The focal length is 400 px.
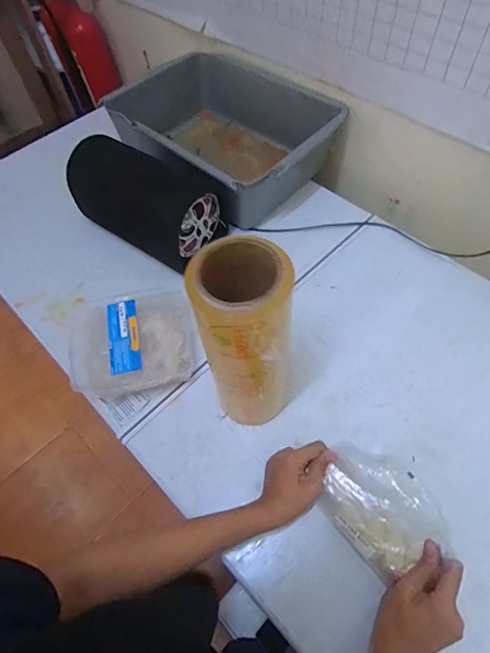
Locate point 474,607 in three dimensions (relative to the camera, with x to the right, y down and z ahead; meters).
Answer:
(0.290, 0.355, 0.500)

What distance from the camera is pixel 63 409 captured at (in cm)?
166.1

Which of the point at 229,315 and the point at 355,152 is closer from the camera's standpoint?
the point at 229,315

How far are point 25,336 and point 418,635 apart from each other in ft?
5.940

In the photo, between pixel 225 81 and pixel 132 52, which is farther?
pixel 132 52

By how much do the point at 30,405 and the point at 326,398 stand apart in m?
1.498

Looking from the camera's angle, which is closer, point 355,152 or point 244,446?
point 244,446

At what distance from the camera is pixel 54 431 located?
164.8 centimetres

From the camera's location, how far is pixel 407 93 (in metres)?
0.734

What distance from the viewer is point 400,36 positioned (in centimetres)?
66.9

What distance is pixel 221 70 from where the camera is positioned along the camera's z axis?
1016mm

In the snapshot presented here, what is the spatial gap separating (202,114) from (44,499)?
1.351 m

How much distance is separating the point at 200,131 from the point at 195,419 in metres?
0.744

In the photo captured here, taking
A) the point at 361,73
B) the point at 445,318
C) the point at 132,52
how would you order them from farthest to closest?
the point at 132,52, the point at 361,73, the point at 445,318

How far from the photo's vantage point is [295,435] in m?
0.610

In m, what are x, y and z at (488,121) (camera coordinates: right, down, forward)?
(0.405, -0.341, 0.658)

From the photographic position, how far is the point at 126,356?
64.4 cm

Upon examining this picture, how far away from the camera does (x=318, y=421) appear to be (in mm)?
617

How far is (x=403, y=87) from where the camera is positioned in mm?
733

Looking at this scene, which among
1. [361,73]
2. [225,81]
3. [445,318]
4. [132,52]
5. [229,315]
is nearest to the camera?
[229,315]

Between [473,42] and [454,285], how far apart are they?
38.2 cm

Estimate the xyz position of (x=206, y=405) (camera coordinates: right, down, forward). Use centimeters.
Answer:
(-6.2, 12.8, 64.5)

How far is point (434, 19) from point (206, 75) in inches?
22.90
